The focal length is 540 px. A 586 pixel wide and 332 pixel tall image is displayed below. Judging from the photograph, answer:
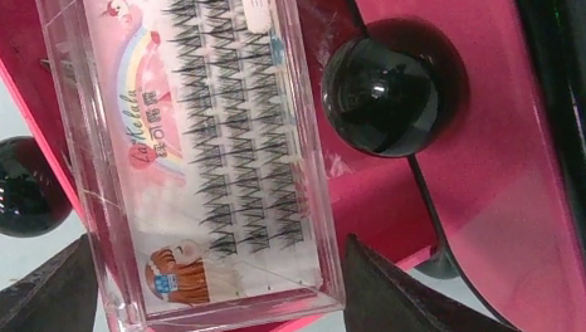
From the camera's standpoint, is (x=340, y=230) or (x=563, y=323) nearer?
(x=563, y=323)

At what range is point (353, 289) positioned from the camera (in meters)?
0.136

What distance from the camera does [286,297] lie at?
5.27 inches

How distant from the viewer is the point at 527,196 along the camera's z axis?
0.416 ft

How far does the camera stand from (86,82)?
0.120 meters

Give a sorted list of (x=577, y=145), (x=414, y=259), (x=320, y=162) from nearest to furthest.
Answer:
(x=577, y=145) → (x=320, y=162) → (x=414, y=259)

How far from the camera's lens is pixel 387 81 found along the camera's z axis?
11.6 cm

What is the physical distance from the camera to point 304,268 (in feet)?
0.439

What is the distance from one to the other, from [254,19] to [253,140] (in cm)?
2.7

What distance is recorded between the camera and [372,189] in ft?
0.715

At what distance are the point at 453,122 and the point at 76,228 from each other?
0.188 m

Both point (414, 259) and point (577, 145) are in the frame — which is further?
point (414, 259)

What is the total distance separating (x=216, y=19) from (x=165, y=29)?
0.012 metres

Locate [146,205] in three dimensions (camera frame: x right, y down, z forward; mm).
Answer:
(-35, 9, 125)

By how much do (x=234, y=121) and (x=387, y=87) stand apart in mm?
35

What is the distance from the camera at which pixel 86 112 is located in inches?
4.77

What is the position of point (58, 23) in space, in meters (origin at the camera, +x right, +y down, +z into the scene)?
(-0.053, -0.032, 0.118)
